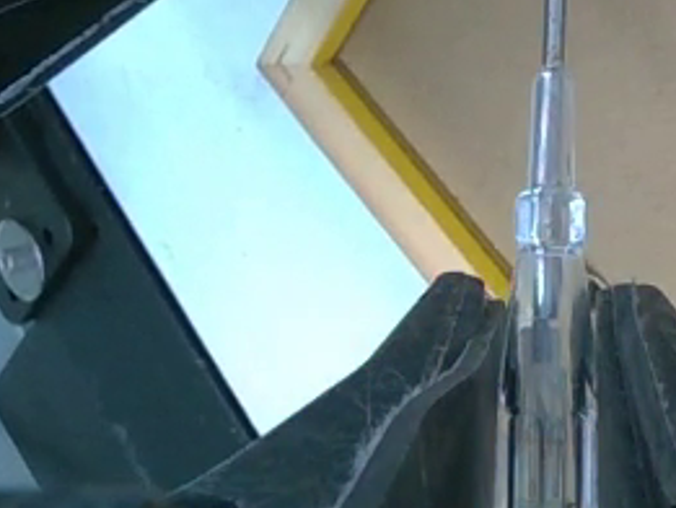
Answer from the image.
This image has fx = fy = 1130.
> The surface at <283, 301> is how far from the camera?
34.9 centimetres
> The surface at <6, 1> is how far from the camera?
17.2 centimetres
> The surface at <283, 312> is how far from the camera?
35.0 centimetres
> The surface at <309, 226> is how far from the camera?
33.0 centimetres
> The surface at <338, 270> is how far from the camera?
32.7 centimetres
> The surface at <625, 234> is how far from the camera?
24.4 centimetres
